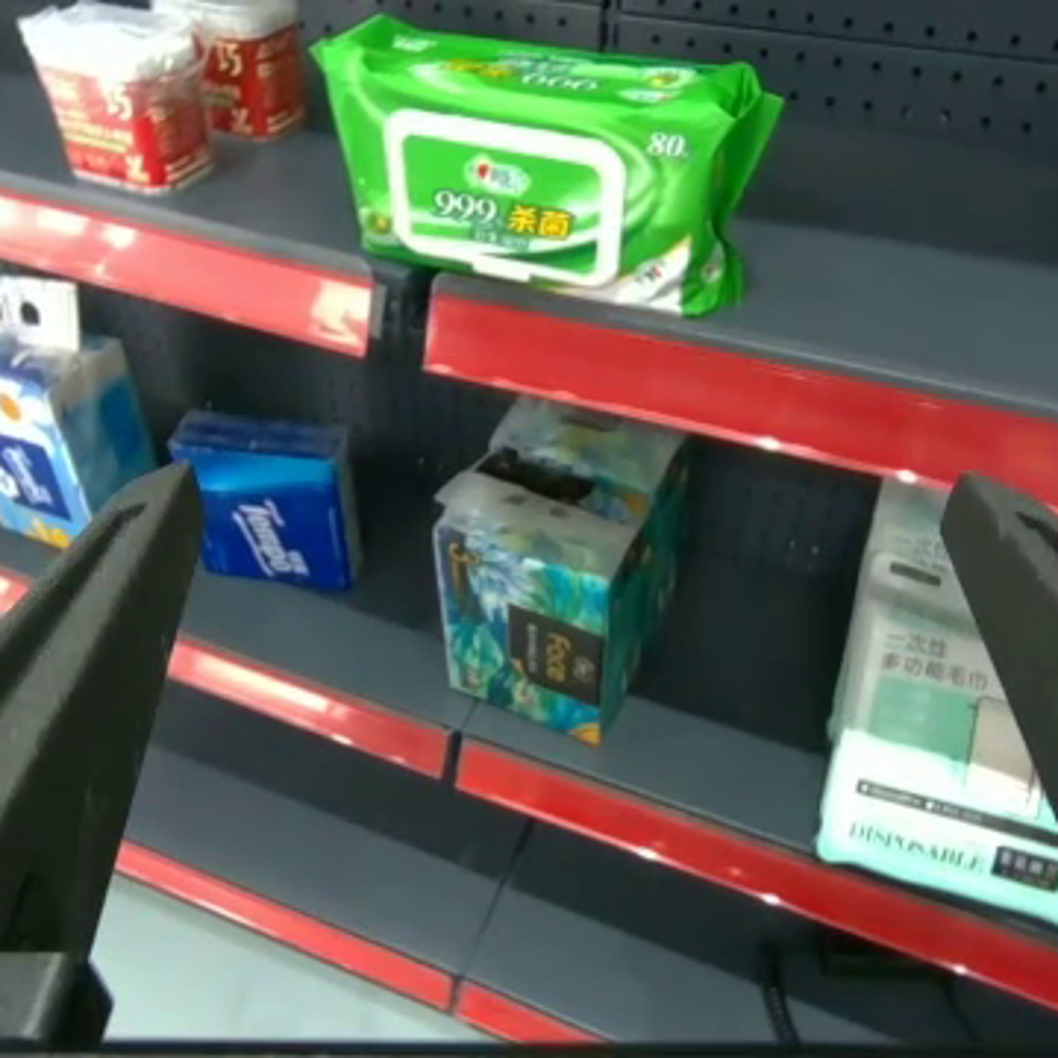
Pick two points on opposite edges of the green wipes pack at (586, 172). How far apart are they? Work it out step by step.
Real size ≈ 19.0 cm
Endpoints: (339, 139), (741, 193)
Apparent size = √((741 - 339)² + (193 - 139)²) = 406 px
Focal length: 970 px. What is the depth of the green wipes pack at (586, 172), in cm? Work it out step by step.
Distance = focal length · real size / apparent size = 970 · 19.0 / 406 = 45.4 cm
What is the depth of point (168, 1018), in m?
1.069
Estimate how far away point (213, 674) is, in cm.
82.7
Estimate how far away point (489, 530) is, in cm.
65.4
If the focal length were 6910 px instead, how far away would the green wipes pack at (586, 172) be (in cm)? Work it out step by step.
Distance = focal length · real size / apparent size = 6910 · 19.0 / 406 = 323.4 cm
